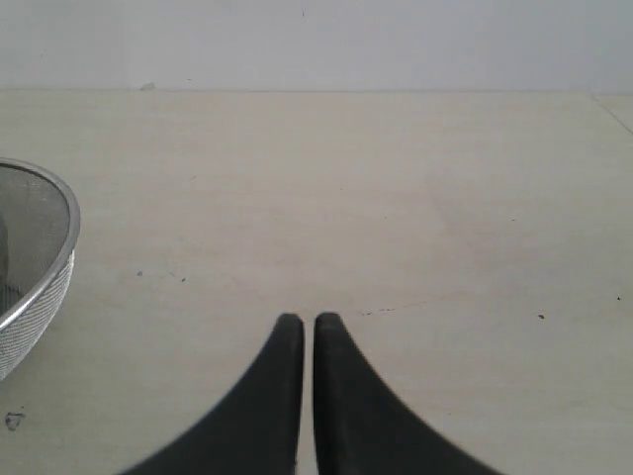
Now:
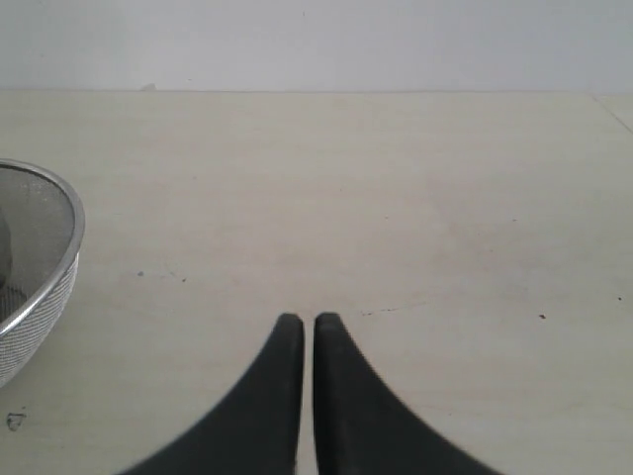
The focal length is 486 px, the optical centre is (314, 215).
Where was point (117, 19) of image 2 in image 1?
[115, 18]
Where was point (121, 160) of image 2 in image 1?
[119, 160]
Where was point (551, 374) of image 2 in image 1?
[550, 374]
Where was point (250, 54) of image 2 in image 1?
[249, 54]
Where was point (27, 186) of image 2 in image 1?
[25, 185]
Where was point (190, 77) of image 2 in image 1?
[188, 77]
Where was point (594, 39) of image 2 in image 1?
[592, 40]
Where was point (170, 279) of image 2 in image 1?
[169, 279]
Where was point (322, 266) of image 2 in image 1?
[322, 266]
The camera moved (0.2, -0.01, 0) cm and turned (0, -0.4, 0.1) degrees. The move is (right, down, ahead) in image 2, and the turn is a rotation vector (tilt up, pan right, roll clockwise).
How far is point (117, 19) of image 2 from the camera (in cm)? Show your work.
In image 1: (115, 18)
Lens distortion: small
Without the rotation = (115, 18) rotated by (0, 0.4, -0.1) degrees = (119, 19)
Disparity in x = 119 - 117 = 2 px, too small to triangulate
Estimated depth: about 60.5 cm
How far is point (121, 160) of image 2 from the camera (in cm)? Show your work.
In image 1: (119, 160)
Lens distortion: small
Without the rotation = (119, 160) rotated by (0, 0.4, -0.1) degrees = (123, 160)
Disparity in x = 123 - 121 = 2 px, too small to triangulate
Estimated depth: about 51.1 cm
